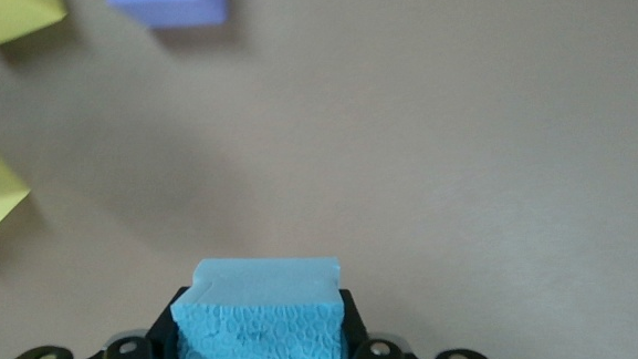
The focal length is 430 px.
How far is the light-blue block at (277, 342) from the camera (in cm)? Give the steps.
Actual size: about 5.0 cm
Edges: (179, 342), (343, 342)
Size in the image = 343 - 179 = 164 px
Depth = focal length * actual size / size in the image = 430 * 5.0 / 164 = 13.1 cm
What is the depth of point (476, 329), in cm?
31.3
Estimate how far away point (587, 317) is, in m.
0.308
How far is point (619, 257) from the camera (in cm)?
30.4
